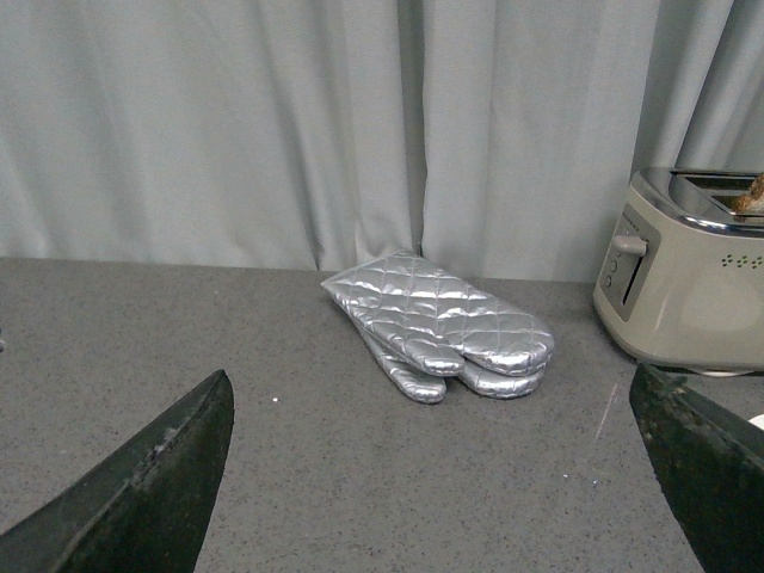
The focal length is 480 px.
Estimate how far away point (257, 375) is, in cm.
52.2
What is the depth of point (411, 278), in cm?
62.7
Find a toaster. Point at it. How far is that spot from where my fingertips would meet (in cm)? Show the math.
Where the fingertips would meet: at (430, 380), depth ≈ 10.2 cm
Toaster: at (681, 281), depth ≈ 47.8 cm
Forward = object depth - fingertip depth = 47.8 - 10.2 = 37.6 cm
Right of the fingertips ≈ 29.3 cm
Down from the fingertips ≈ -3.1 cm
Straight-line distance = √(forward² + right² + down²) = √(37.6² + 29.3² + (-3.1)²) = 47.8 cm
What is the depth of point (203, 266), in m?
0.724
